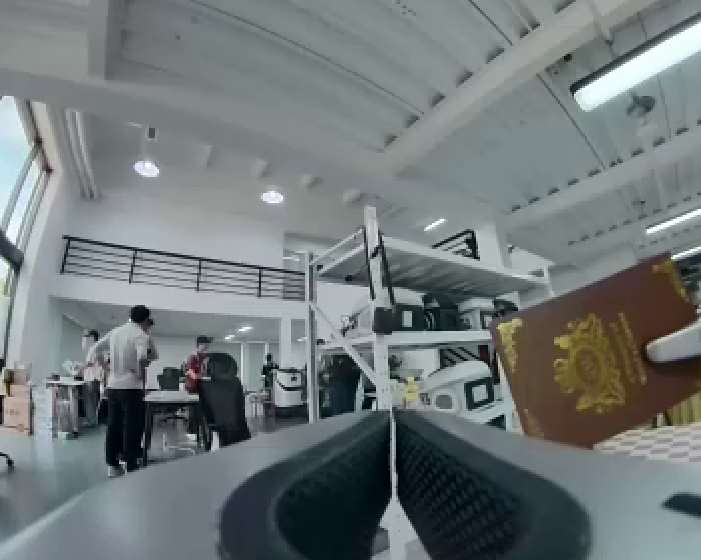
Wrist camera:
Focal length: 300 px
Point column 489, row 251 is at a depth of 2.96 m.
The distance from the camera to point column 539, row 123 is 1.83 m.
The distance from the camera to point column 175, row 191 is 6.59 m.
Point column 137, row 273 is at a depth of 5.87 m.
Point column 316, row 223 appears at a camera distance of 8.21 m.
